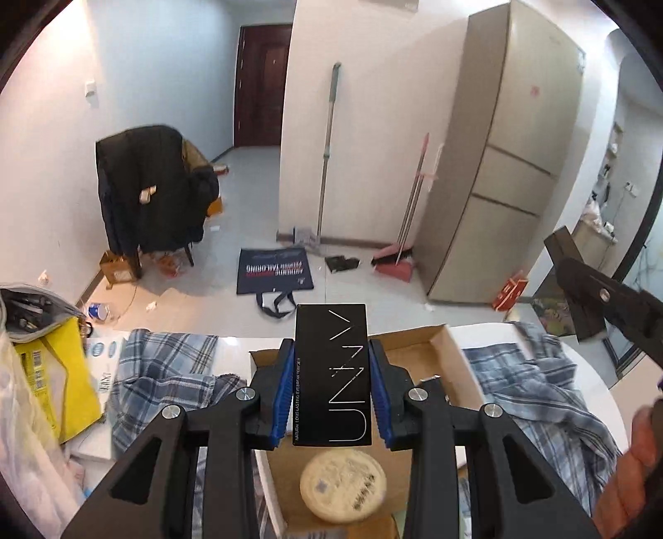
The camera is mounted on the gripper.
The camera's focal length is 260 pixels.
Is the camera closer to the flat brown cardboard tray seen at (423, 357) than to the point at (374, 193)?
Yes
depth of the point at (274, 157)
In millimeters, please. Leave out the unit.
3200
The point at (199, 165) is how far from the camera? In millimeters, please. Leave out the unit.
1001
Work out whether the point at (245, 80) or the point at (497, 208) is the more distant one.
point at (245, 80)
